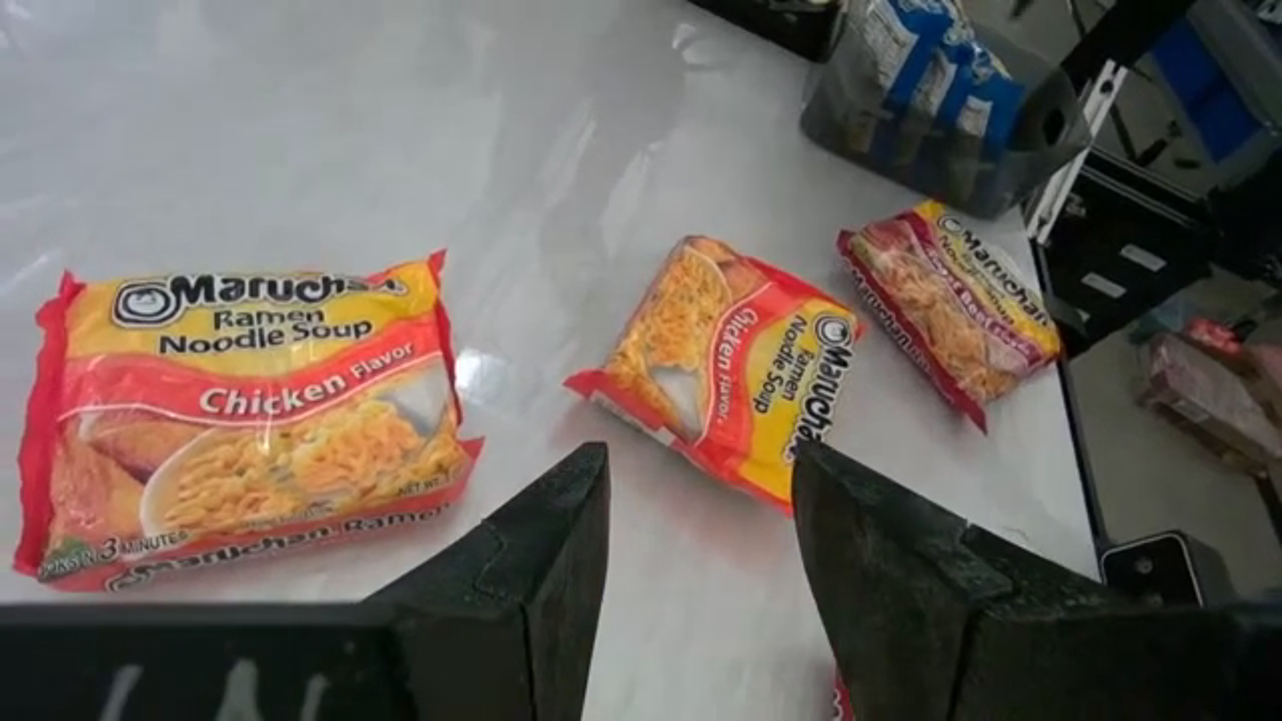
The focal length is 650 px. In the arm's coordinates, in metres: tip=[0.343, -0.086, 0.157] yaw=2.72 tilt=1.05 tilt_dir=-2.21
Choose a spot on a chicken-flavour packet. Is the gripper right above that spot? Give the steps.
Chicken-flavour packet: at (253, 441)
Where the gripper would land: (517, 679)
Offset right in the picture ≈ -0.102 m
Offset up in the picture ≈ 0.058 m
Picture right, in the arm's axes = (cos(yaw), sin(yaw)) = (cos(2.72), sin(2.72)) = (-0.912, 0.409)
Picture up, in the arm's axes = (-sin(yaw), cos(yaw)) = (-0.409, -0.912)
Move = offset right · picture right + offset up · picture up = -0.102 · (-0.912, 0.409) + 0.058 · (-0.409, -0.912) = (0.069, -0.095) m
New position = tip + move = (0.343, -0.086) + (0.069, -0.095) = (0.412, -0.181) m
Length of the move = √(0.069² + (-0.095)²) = 0.117 m
Lined up (within 0.02 m)? 0.117 ≥ 0.02, so no
